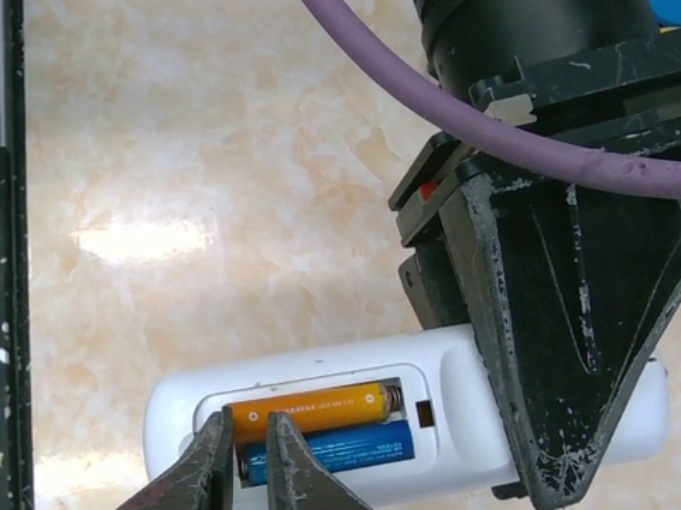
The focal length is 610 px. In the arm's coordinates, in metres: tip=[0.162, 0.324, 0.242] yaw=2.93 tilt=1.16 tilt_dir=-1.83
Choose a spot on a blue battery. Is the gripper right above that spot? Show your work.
Blue battery: at (365, 445)
Going straight down, the gripper lands at: (249, 429)
Gap right in the image ≈ 0.029 m
Gap up in the image ≈ -0.004 m
Image right, in the arm's axes = (cos(yaw), sin(yaw)) = (cos(2.93), sin(2.93)) = (-0.978, 0.210)
Image up, in the arm's axes = (-sin(yaw), cos(yaw)) = (-0.210, -0.978)
Move = gap right * image right + gap up * image up = 0.029 * (-0.978, 0.210) + (-0.004) * (-0.210, -0.978) = (-0.028, 0.010) m
New position = tip + move = (0.162, 0.324) + (-0.028, 0.010) = (0.134, 0.334) m
Length of the move = sqrt((-0.028)^2 + 0.010^2) = 0.030 m
Lined up (within 0.02 m)? 0.030 >= 0.02, so no
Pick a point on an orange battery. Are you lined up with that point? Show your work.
Orange battery: at (348, 406)
Going straight down, the gripper lands at: (249, 429)
Gap right in the image ≈ 0.024 m
Gap up in the image ≈ 0.005 m
Image right, in the arm's axes = (cos(yaw), sin(yaw)) = (cos(2.93), sin(2.93)) = (-0.978, 0.210)
Image up, in the arm's axes = (-sin(yaw), cos(yaw)) = (-0.210, -0.978)
Move = gap right * image right + gap up * image up = 0.024 * (-0.978, 0.210) + 0.005 * (-0.210, -0.978) = (-0.025, 0.000) m
New position = tip + move = (0.162, 0.324) + (-0.025, 0.000) = (0.137, 0.324) m
Length of the move = sqrt((-0.025)^2 + 0.000^2) = 0.025 m
Lined up (within 0.02 m)? 0.025 >= 0.02, so no
